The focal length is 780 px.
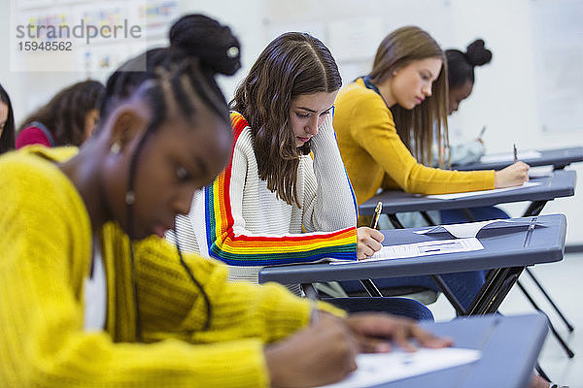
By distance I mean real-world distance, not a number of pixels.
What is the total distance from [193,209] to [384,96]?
1.40m

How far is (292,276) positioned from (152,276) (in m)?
0.57

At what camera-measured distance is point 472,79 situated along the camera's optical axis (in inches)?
138

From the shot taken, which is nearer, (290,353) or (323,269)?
(290,353)

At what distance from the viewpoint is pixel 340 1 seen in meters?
4.68

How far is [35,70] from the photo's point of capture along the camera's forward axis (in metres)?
4.83

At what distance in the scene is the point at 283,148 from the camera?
1.76 meters

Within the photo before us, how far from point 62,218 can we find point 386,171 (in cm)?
202

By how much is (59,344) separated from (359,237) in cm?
101

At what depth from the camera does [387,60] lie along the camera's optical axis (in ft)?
9.53

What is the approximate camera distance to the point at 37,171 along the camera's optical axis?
74cm

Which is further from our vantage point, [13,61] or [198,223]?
[13,61]

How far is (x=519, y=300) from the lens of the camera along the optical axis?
376 cm

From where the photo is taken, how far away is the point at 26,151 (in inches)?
31.9

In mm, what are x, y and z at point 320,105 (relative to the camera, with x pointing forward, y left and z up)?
(1794, -66, 206)

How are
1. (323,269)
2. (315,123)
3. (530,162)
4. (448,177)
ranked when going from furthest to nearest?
(530,162) → (448,177) → (315,123) → (323,269)

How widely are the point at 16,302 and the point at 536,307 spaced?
2652 millimetres

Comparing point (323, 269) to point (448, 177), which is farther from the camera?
point (448, 177)

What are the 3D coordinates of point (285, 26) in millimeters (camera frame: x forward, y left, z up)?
(4789, 39, 1035)

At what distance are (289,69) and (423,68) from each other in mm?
1230

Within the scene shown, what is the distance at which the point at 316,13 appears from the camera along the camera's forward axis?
15.5 ft

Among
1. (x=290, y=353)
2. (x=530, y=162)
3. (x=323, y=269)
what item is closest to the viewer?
(x=290, y=353)

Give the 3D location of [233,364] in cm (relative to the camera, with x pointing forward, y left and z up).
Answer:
(69, 5, -15)
